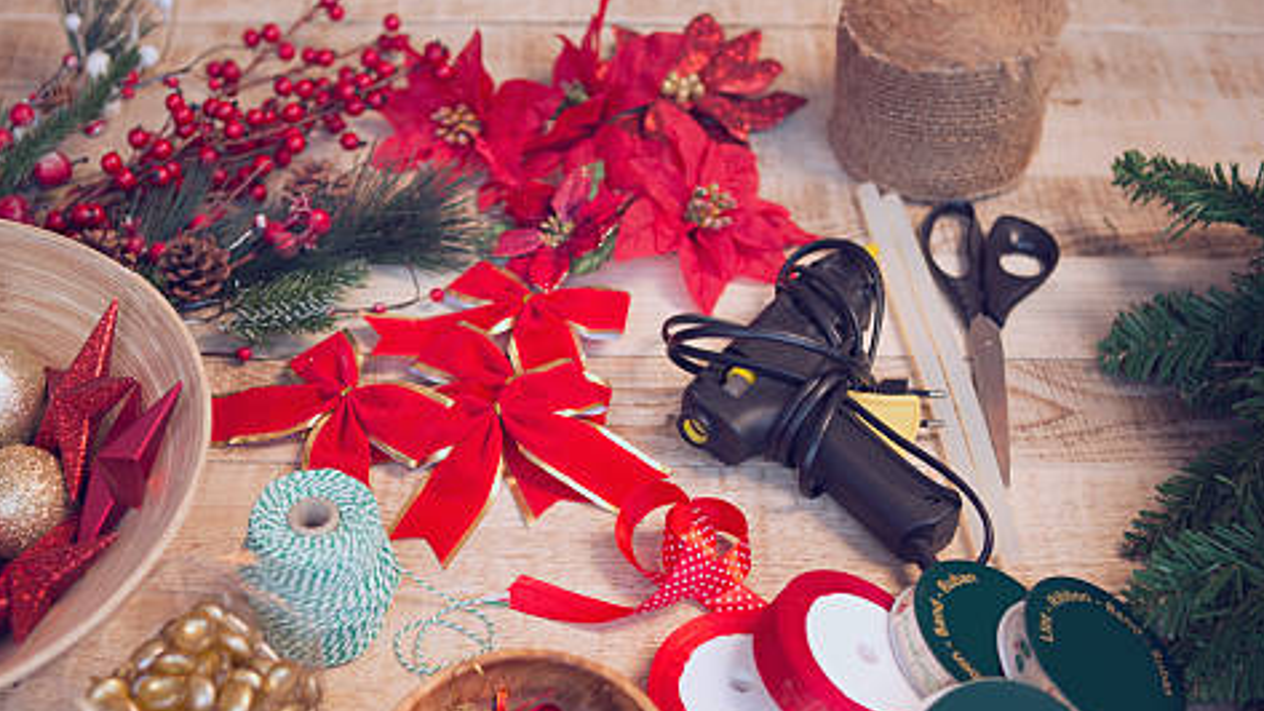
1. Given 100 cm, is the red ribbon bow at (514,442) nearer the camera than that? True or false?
True.
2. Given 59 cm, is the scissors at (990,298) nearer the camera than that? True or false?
False.
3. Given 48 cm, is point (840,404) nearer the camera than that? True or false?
False.
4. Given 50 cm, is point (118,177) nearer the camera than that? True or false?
False.
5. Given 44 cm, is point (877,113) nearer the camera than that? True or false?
False.
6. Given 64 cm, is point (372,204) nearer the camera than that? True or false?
False.
